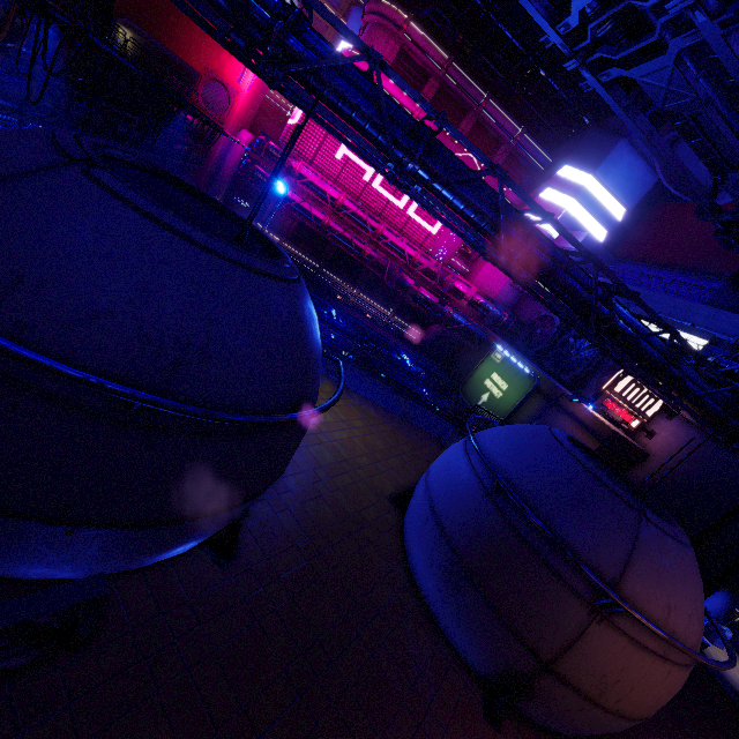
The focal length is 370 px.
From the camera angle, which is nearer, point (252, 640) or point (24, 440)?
point (24, 440)

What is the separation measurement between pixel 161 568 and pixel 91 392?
3910 mm

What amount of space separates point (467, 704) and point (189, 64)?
56.0 metres

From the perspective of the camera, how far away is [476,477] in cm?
946

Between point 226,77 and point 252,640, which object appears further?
point 226,77

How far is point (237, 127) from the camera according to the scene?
46.1 metres

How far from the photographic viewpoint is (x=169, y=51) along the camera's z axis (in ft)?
130

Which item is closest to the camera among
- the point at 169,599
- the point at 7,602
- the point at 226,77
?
the point at 7,602

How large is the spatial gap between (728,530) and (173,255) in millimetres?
24827

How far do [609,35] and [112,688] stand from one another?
12.1m

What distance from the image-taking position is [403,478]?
14.0 m

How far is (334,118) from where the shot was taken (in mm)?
11094

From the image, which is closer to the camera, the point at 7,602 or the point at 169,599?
the point at 7,602

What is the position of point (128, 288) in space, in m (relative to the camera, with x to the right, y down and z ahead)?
(-2.77, -0.94, 4.25)

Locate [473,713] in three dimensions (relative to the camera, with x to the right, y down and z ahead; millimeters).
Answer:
(2159, 7096, 7633)

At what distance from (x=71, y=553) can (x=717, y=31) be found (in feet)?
34.0

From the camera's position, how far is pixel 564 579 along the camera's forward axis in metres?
7.56

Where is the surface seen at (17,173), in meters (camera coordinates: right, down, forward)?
(-4.02, -2.24, 4.23)

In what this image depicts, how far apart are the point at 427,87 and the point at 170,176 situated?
130ft

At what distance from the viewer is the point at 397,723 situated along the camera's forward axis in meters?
6.55

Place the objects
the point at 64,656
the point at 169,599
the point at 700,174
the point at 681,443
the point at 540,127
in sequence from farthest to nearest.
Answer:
the point at 540,127 > the point at 700,174 > the point at 681,443 > the point at 169,599 > the point at 64,656

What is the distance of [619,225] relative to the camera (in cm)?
4156

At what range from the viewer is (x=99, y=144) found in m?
5.67
